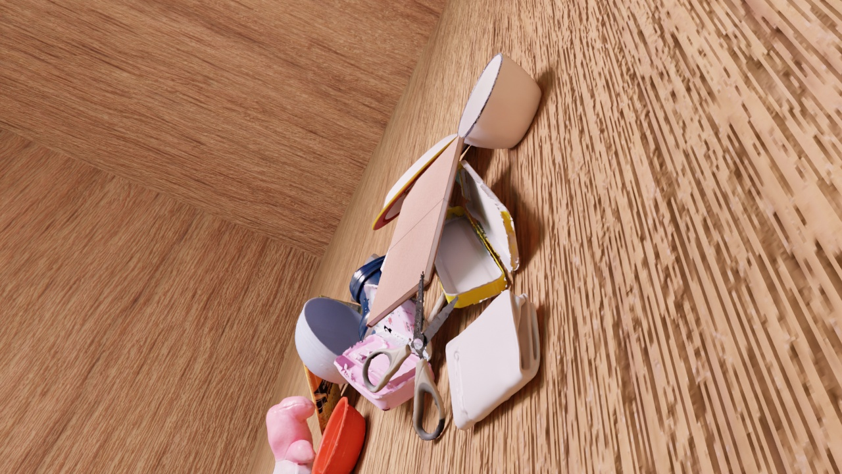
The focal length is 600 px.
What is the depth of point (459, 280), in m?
0.74
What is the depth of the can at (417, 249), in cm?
88.8
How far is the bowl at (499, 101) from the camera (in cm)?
74.4
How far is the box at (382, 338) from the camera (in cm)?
73.8
